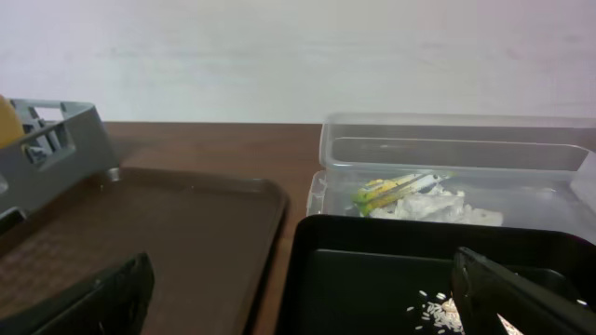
Question: fingertips to the black tray at (365, 261) under 0.1 meters?
Answer: No

Question: How far sideways must you move the gripper to be aligned with the brown tray at (199, 219)?
Answer: 0.118 meters left

Question: Along the gripper's pointing direction, how far is the fingertip plane from the brown tray at (199, 219)?
Answer: 0.237 meters

